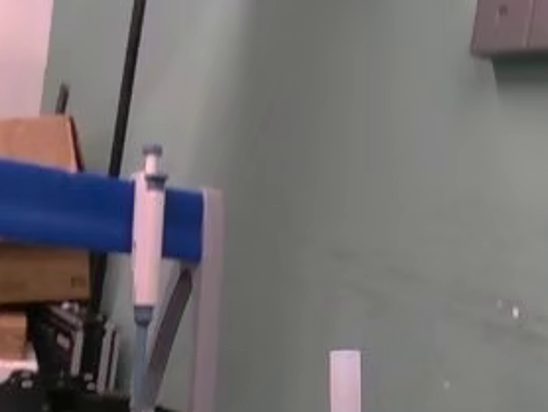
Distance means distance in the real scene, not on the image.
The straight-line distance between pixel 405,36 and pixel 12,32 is 188.8 centimeters.
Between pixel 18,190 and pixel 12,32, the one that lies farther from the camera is pixel 12,32.
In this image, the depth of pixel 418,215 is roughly 103.5 centimeters.
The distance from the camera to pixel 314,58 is 129.5 centimeters.
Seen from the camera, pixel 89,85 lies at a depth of 230.7 centimeters.
